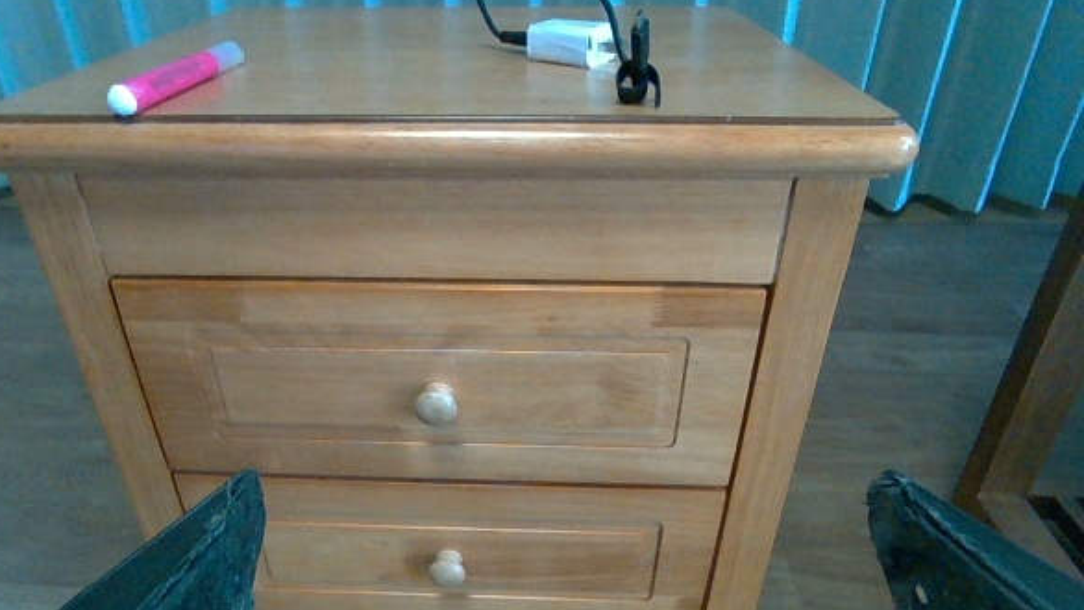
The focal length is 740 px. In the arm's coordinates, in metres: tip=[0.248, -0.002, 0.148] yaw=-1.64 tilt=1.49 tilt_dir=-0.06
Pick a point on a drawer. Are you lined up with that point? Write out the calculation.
Drawer: at (271, 396)
Spot straight below the gripper: below the image
Offset right in the image: about -0.172 m
Offset up in the image: about 0.308 m
Image right, in the arm's axes = (cos(yaw), sin(yaw)) = (cos(-1.64), sin(-1.64)) = (-0.069, -0.998)
Image up, in the arm's axes = (-sin(yaw), cos(yaw)) = (0.998, -0.069)
Move = offset right * image right + offset up * image up = -0.172 * (-0.069, -0.998) + 0.308 * (0.998, -0.069) = (0.319, 0.150) m
New position = tip + move = (0.248, -0.002) + (0.319, 0.150) = (0.567, 0.148) m
Distance to move = sqrt(0.319^2 + 0.150^2) = 0.353 m
Lined up (within 0.02 m)? 0.353 >= 0.02, so no
